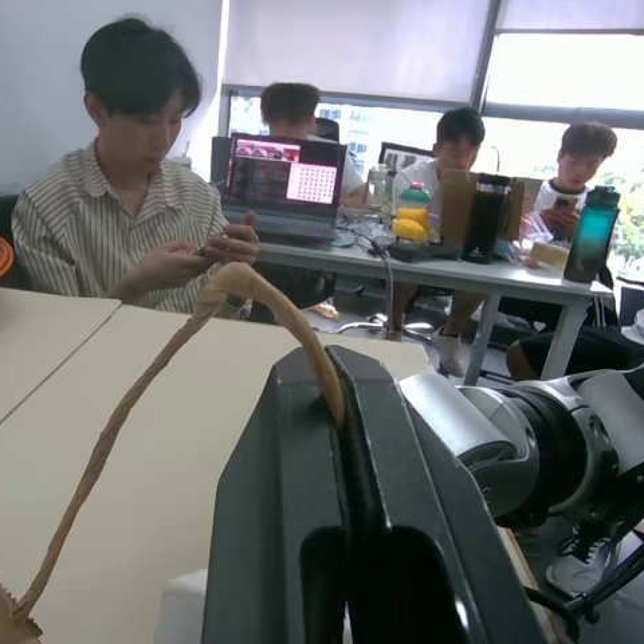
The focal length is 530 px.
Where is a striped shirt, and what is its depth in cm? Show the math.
Location: (78, 238)
Edge pixels: (80, 149), (136, 264)
Size in pixels = √((136 - 80)² + (264 - 149)²) = 128 px
Real size ≈ 22.9 cm
Distance = focal length × real size / size in pixels = 530 × 22.9 / 128 = 94.8 cm
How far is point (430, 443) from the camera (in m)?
0.07
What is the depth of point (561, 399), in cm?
27.8
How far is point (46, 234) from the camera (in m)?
0.92
